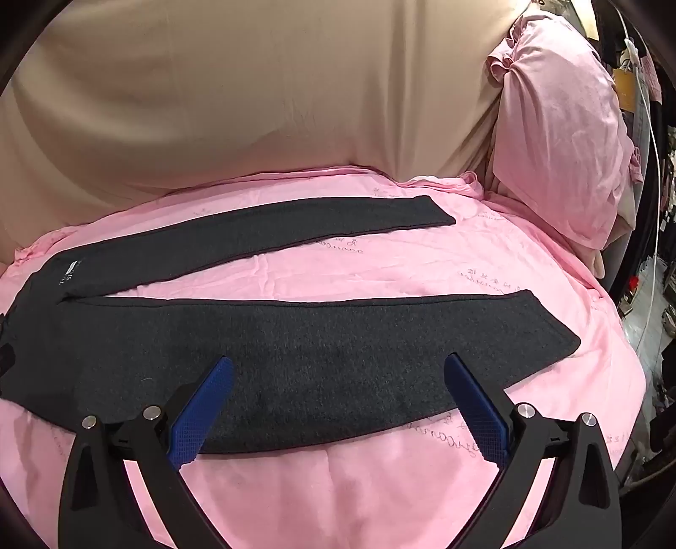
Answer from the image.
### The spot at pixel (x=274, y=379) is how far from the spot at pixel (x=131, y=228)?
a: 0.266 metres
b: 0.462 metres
b

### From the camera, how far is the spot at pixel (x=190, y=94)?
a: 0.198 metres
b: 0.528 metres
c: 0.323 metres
c

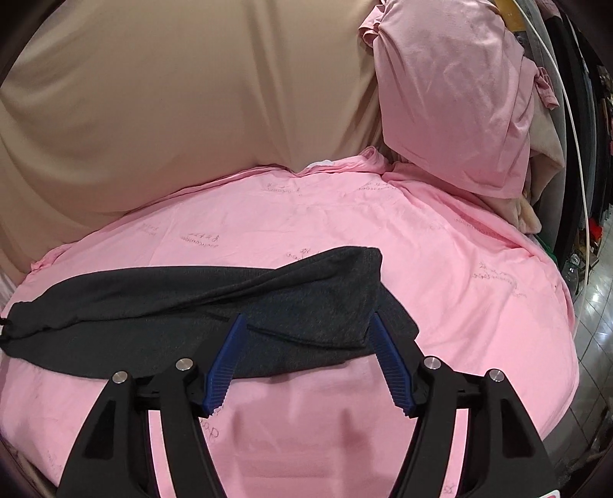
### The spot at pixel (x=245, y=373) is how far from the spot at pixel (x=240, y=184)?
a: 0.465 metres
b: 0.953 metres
a

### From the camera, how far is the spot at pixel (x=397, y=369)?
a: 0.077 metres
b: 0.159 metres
a

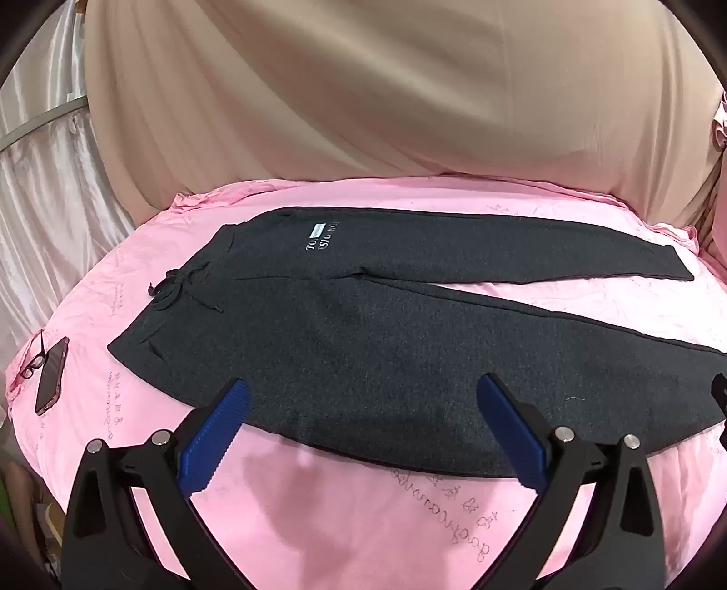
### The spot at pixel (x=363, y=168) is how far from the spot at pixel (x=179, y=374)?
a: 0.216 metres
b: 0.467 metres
b

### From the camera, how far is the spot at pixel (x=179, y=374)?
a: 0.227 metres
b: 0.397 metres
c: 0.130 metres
a

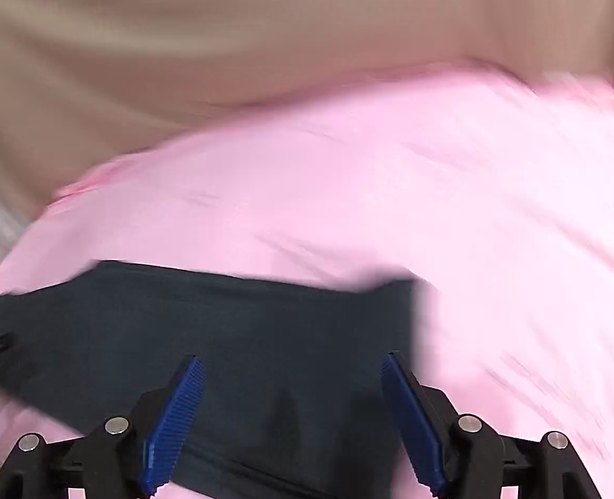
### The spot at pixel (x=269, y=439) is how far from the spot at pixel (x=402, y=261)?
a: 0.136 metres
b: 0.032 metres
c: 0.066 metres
a

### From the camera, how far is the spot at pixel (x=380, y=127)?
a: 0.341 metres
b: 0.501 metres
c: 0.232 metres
a

